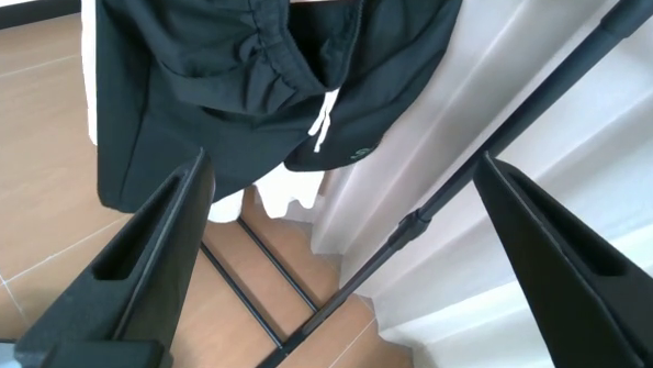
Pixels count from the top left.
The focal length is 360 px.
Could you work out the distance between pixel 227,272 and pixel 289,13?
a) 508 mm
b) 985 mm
b
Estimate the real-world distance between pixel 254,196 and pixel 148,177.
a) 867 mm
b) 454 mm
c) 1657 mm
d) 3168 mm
a
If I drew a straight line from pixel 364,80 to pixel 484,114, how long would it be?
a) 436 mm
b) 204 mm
b
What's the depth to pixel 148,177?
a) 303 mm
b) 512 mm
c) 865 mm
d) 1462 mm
b
